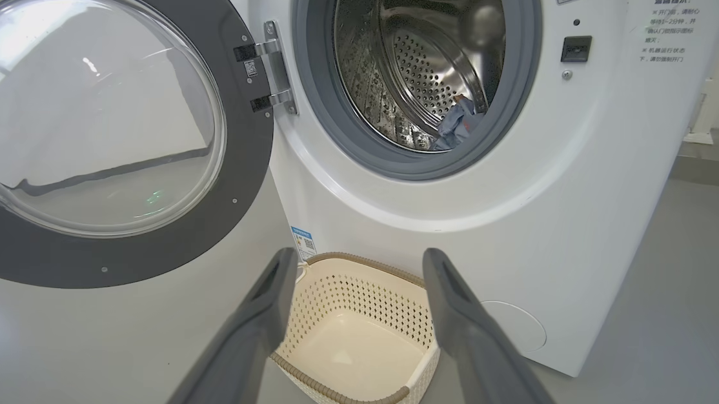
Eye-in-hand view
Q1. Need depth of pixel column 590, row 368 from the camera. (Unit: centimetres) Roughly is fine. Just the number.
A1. 47

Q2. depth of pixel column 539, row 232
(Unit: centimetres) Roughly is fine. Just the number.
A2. 37

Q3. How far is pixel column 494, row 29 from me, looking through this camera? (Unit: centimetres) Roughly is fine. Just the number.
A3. 59

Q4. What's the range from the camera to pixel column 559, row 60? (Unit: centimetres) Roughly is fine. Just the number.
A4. 29

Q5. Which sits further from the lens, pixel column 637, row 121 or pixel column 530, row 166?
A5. pixel column 530, row 166

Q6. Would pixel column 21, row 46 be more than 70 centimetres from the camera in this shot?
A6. No.

